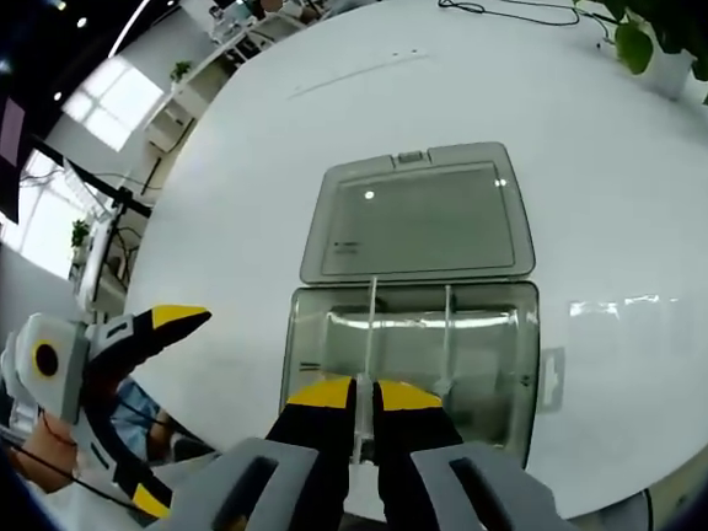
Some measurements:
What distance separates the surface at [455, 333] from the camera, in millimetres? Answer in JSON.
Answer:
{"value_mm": 172}
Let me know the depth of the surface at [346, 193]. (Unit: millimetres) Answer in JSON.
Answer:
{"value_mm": 226}
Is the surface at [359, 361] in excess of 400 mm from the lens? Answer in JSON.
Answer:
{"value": false}
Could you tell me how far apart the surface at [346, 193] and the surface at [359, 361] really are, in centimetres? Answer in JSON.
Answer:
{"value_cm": 14.4}
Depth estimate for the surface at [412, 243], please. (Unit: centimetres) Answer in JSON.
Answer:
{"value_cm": 18.3}
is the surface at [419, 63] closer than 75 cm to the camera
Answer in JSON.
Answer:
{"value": true}
